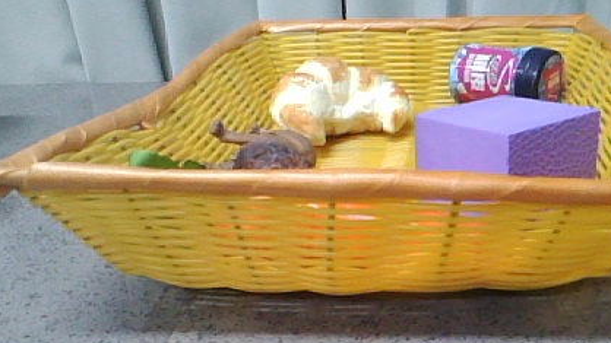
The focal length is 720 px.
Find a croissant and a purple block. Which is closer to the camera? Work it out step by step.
Croissant: at (331, 98), depth ≈ 50.4 cm
Purple block: at (496, 135), depth ≈ 29.2 cm
Depths: 29.2 < 50.4
Closer to the camera: purple block
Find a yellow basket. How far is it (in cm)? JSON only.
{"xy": [357, 224], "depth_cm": 26.8}
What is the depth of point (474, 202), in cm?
25.7
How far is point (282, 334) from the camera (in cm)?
30.5
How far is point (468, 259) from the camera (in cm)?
28.3
